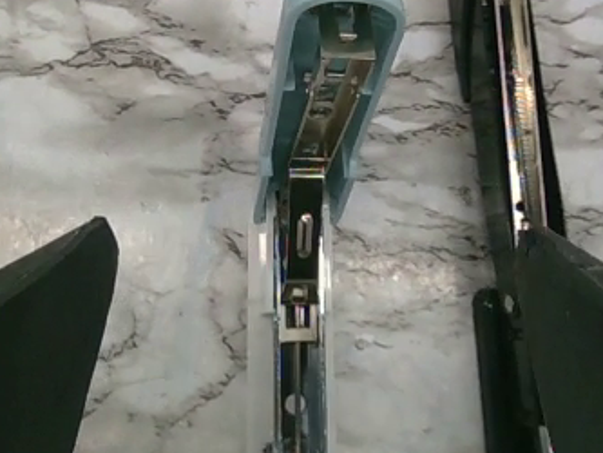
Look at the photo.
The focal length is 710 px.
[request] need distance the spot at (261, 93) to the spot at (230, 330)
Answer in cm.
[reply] approx 8.8cm
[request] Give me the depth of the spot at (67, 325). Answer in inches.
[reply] I'd say 5.1in.
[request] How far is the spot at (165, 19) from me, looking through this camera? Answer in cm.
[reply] 26.4cm or so.
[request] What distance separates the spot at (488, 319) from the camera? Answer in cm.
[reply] Close to 26.0cm.
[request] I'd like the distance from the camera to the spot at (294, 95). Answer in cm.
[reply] 18.0cm or so.
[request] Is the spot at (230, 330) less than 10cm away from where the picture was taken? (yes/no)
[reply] no
